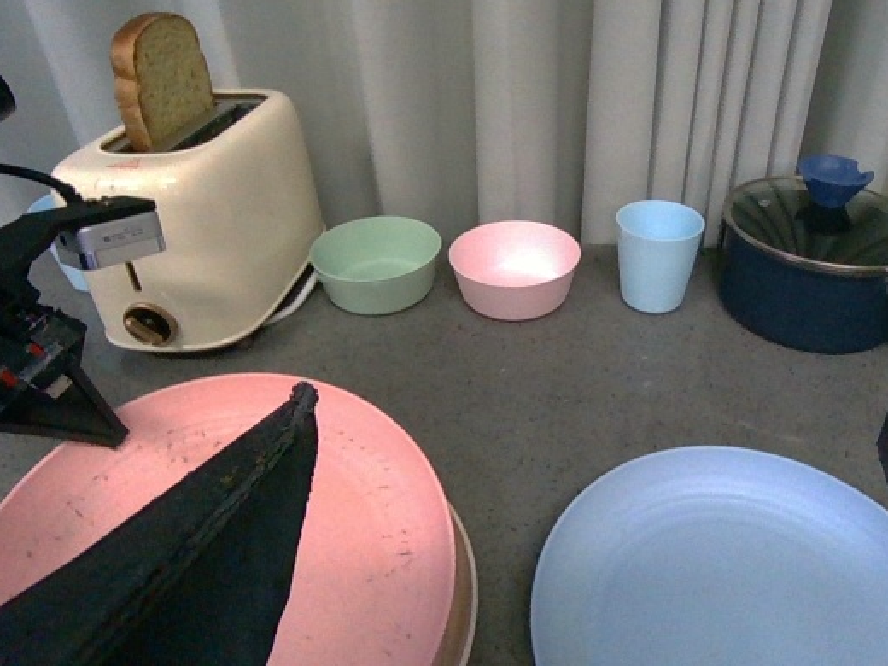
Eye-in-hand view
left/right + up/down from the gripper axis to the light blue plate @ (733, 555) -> right 10.3 cm, down 26.9 cm
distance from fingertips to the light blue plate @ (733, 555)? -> 33.8 cm
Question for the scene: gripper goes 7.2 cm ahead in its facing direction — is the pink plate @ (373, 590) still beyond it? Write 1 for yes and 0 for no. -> 1
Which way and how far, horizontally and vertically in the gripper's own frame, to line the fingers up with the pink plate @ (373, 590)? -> left 9.1 cm, down 24.1 cm
